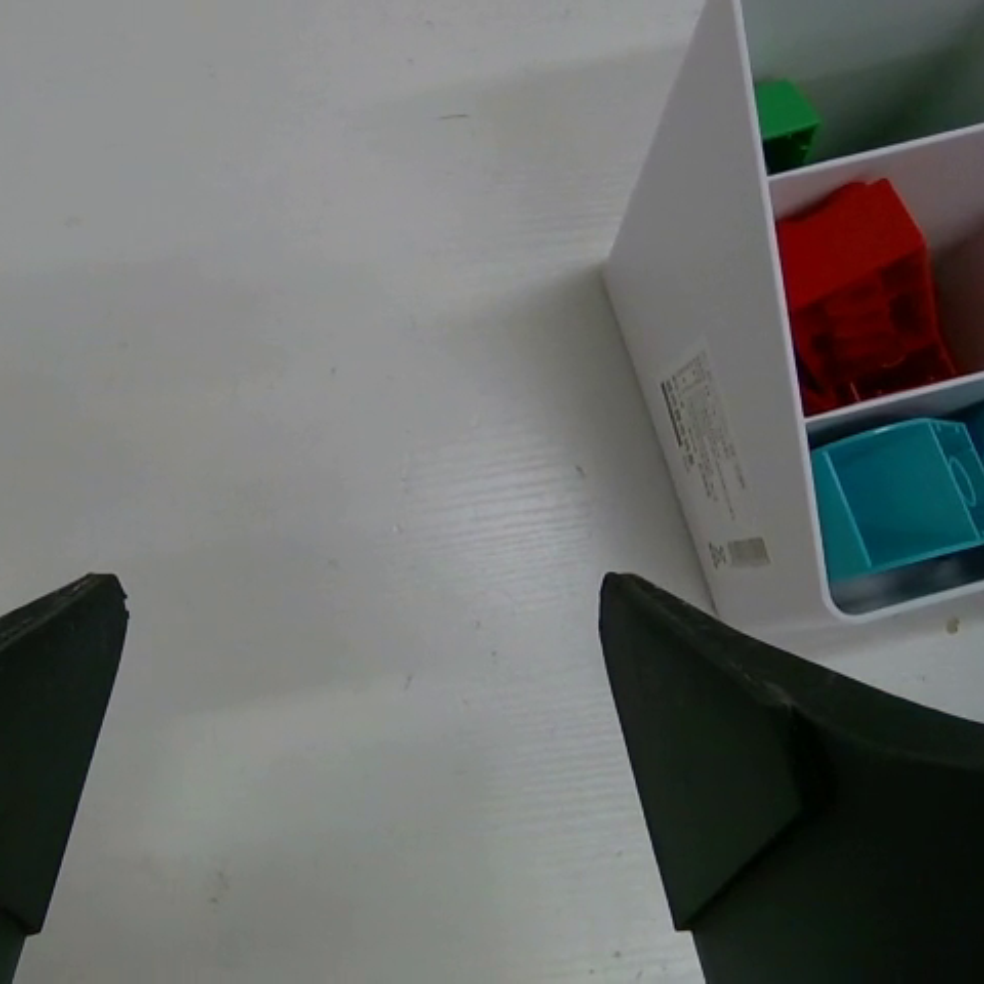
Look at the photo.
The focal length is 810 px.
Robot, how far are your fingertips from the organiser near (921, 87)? 22.1 cm
